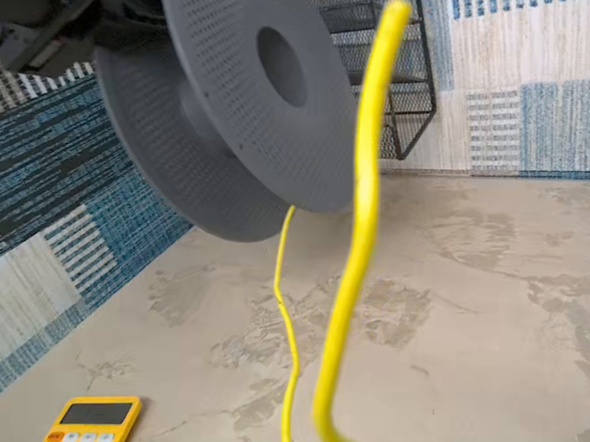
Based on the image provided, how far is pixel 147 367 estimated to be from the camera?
0.490 m

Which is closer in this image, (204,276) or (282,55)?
(282,55)

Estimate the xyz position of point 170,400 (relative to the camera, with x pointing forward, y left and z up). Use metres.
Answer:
(0.440, 0.119, -0.164)

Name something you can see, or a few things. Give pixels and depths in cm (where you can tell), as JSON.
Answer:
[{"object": "grey spool", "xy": [215, 47], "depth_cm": 26.5}, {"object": "yellow cable", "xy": [359, 247]}]

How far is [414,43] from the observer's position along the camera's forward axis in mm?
581

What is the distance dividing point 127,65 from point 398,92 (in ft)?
1.425

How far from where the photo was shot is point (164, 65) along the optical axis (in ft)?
0.983

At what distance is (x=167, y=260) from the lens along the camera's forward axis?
0.671m

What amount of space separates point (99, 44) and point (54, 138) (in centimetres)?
42.9

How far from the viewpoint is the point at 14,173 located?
0.605 m

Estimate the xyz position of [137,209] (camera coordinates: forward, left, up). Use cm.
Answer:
(74.4, 25.2, 1.6)

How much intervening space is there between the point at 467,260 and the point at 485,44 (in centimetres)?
27.0

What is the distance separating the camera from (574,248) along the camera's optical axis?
43.8 cm

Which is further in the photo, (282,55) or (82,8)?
(282,55)

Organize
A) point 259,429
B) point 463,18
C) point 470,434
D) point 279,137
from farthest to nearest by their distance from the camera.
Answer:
point 463,18, point 259,429, point 470,434, point 279,137

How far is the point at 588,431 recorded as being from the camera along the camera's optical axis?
294mm

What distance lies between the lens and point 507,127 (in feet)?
1.941

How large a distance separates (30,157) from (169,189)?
418mm
